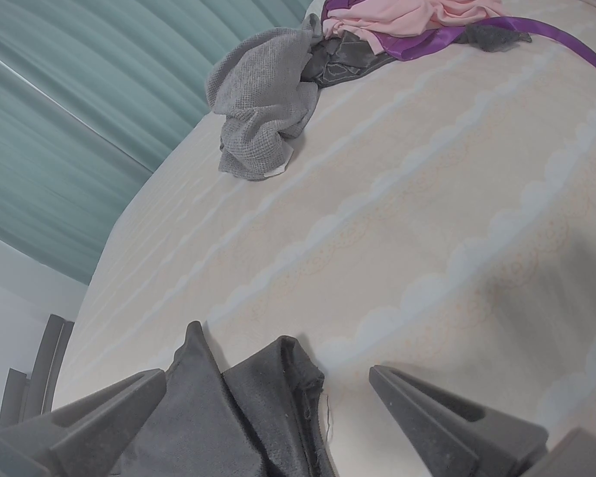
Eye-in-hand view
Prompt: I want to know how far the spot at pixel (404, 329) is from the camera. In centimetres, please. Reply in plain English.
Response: Along the camera's viewing axis, the spot at pixel (404, 329) is 10.0 cm out.

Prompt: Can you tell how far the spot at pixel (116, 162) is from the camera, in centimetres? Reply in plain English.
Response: Measured from the camera, the spot at pixel (116, 162) is 119.3 cm away.

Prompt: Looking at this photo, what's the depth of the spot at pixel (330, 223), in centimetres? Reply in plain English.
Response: The distance between the camera and the spot at pixel (330, 223) comes out to 16.1 cm.

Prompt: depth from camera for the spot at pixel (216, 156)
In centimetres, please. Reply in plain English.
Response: The depth of the spot at pixel (216, 156) is 41.5 cm.

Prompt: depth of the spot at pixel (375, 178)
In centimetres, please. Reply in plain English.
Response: Judging by eye, the spot at pixel (375, 178) is 16.1 cm from the camera.

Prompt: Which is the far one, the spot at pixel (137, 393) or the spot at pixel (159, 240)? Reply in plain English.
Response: From the camera's viewpoint, the farther of the spot at pixel (137, 393) and the spot at pixel (159, 240) is the spot at pixel (159, 240).

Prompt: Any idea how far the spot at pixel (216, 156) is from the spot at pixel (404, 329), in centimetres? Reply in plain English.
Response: The real-world distance between the spot at pixel (216, 156) and the spot at pixel (404, 329) is approximately 43.2 cm.

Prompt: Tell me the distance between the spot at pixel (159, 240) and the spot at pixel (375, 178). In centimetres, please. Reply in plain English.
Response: The spot at pixel (159, 240) and the spot at pixel (375, 178) are 37.2 cm apart.

